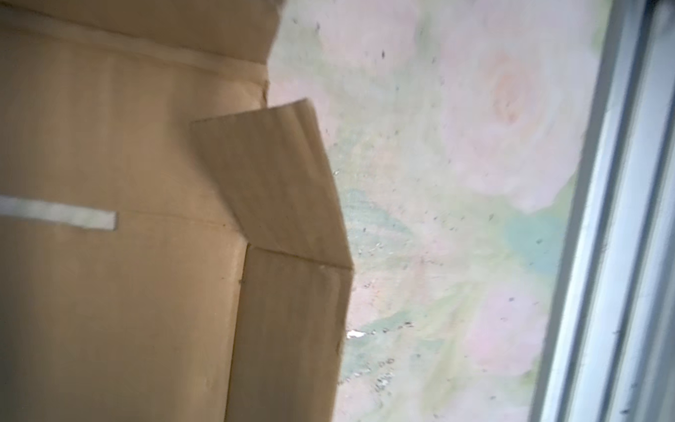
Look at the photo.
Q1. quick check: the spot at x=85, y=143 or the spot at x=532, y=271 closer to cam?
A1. The closer one is the spot at x=85, y=143.

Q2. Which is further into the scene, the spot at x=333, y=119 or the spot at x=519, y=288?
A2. I think the spot at x=519, y=288.

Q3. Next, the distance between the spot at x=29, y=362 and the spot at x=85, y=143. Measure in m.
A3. 0.08 m

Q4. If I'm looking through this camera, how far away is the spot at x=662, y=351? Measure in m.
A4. About 0.21 m from the camera.

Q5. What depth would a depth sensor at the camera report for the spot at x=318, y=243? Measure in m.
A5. Its depth is about 0.10 m.

